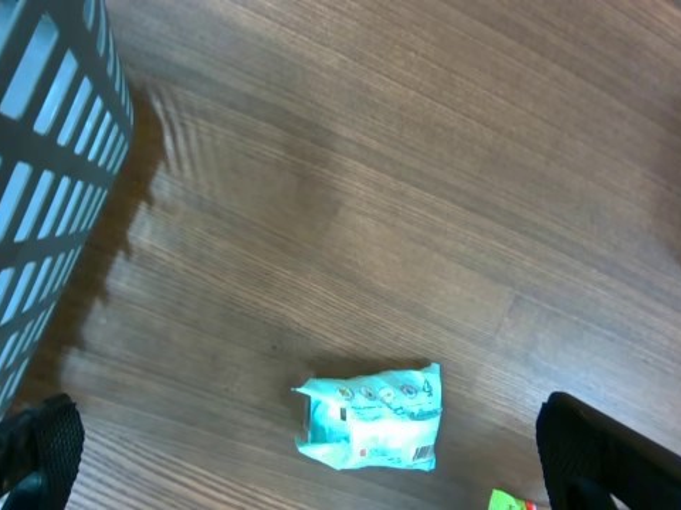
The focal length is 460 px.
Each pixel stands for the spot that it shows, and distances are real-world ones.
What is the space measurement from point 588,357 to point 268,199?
29.9 centimetres

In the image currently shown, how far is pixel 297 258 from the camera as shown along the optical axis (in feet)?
1.113

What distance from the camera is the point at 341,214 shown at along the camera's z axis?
0.346 meters

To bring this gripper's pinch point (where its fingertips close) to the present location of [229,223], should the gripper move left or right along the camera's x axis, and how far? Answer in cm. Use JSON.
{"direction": "left", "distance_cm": 7.3}

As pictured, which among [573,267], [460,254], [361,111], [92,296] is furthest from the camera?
[573,267]

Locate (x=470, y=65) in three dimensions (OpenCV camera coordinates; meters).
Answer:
(0.101, -0.148, 0.365)

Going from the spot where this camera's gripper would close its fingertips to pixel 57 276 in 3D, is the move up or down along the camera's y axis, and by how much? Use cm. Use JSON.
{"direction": "up", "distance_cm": 2.1}

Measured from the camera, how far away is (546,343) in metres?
0.391

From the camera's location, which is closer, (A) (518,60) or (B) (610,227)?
(A) (518,60)

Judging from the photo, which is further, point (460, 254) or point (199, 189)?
point (460, 254)

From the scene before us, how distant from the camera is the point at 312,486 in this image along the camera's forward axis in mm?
350

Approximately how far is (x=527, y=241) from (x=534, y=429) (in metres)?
0.158

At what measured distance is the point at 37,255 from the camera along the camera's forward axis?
0.205m

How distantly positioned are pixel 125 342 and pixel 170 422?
2.64 inches

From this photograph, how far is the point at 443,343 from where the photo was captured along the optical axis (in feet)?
1.212

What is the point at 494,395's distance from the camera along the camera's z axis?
0.382 meters

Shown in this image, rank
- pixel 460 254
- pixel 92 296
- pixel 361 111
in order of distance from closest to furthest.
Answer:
pixel 92 296 → pixel 361 111 → pixel 460 254

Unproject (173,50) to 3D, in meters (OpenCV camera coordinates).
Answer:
(-0.116, -0.143, 0.313)

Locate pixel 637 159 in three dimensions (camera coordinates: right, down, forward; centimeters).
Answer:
(25.2, -8.1, 40.4)

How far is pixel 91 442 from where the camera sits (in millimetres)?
311

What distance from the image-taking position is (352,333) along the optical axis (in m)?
0.352

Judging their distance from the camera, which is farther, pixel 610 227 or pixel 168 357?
pixel 610 227

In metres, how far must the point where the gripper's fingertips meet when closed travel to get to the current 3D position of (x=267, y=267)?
0.245

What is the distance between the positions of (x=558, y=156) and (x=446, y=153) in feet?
0.323

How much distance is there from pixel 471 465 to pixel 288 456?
5.95 inches

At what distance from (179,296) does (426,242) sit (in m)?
0.189

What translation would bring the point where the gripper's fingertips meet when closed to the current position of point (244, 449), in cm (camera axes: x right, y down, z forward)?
(-6.4, 11.1, 24.1)
